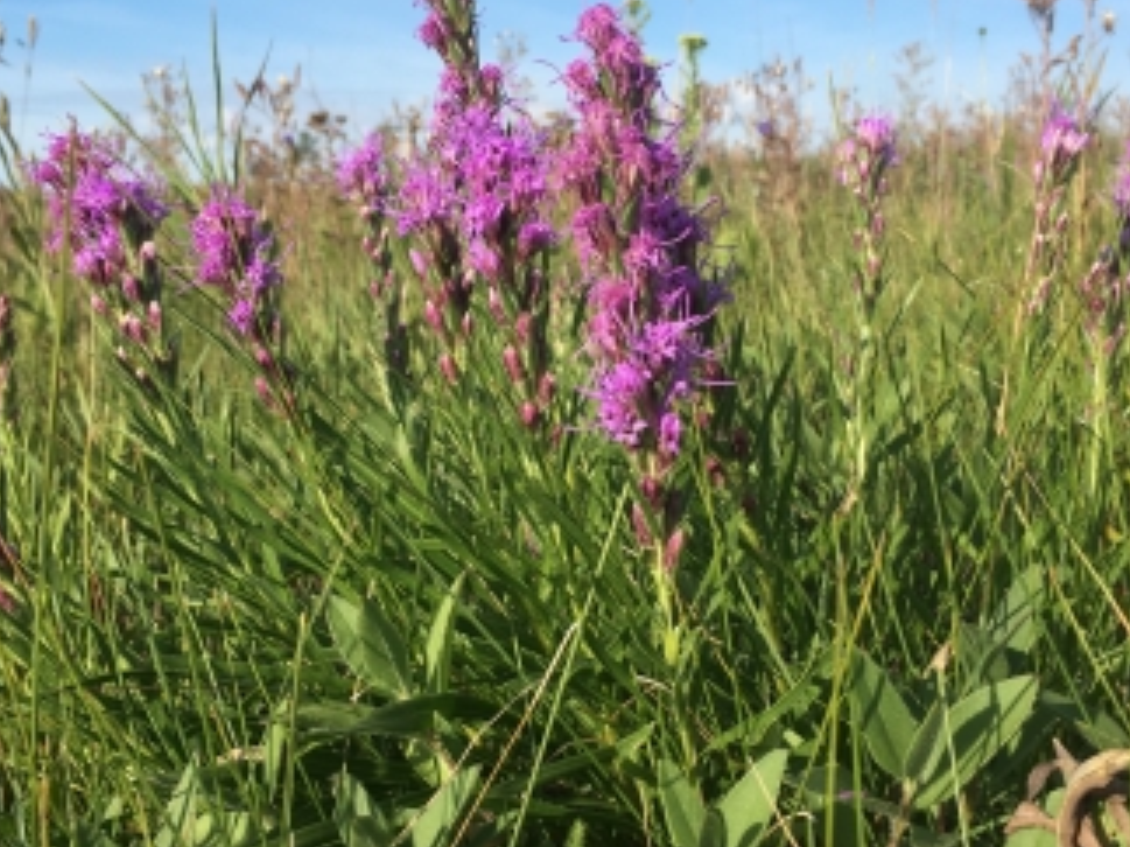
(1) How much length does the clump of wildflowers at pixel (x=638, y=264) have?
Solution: Around 6.6in.
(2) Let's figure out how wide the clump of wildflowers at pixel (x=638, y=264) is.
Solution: Around 1.3in.
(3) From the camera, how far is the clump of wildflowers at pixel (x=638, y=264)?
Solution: Around 17.4in.
